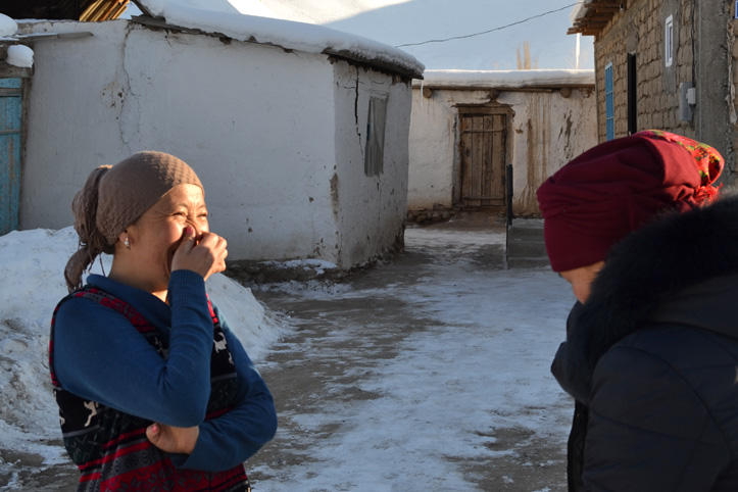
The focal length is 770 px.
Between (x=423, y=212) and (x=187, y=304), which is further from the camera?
(x=423, y=212)

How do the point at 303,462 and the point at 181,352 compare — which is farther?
the point at 303,462

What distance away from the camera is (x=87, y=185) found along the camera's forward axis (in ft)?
5.39

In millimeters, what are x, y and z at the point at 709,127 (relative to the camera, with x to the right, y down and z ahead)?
(2596, -906, 5891)

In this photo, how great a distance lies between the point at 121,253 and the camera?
162 cm

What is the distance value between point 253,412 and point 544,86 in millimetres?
14083

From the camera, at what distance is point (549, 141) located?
15.1 meters

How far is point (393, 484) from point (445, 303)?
4271mm

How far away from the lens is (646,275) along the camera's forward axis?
3.57ft

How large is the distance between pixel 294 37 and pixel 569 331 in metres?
7.02

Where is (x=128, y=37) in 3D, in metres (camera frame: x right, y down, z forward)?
(-2.54, -2.20, 8.15)

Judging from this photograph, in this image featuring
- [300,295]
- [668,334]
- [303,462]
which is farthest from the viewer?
[300,295]

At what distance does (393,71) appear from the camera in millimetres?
10203

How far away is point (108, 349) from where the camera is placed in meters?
1.41

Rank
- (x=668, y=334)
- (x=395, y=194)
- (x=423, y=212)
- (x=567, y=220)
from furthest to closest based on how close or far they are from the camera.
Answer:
(x=423, y=212), (x=395, y=194), (x=567, y=220), (x=668, y=334)

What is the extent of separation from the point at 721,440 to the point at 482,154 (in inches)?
587

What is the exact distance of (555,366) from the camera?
1.44 m

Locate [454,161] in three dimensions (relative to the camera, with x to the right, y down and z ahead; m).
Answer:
(1.70, -1.67, 15.30)

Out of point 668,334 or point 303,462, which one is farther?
point 303,462

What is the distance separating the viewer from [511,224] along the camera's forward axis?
1114 centimetres

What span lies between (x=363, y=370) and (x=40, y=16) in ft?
23.6

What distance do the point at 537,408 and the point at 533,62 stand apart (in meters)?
47.0

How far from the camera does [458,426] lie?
3.99 meters
